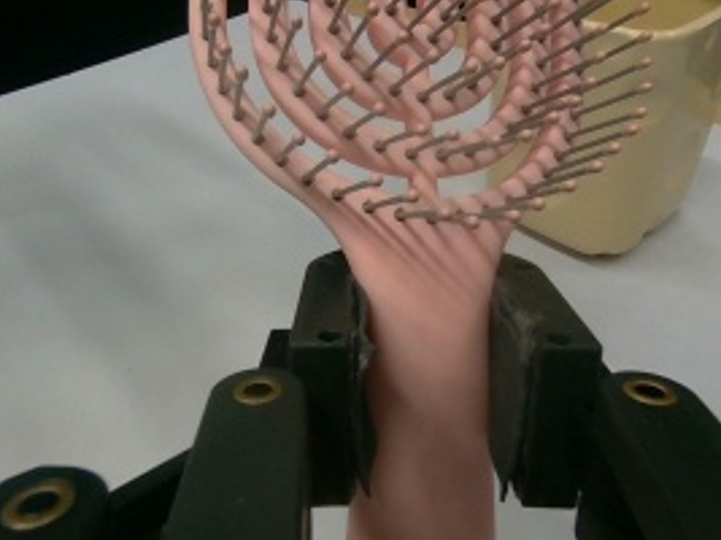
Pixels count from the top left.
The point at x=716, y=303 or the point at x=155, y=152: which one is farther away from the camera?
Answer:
the point at x=155, y=152
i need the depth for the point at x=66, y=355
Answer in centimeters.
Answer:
26.0 cm
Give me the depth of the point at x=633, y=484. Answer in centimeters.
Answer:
5.9 cm
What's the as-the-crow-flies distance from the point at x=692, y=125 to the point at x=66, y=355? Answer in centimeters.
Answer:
28.8 cm
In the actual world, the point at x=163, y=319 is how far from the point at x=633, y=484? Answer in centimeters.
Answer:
24.3 cm
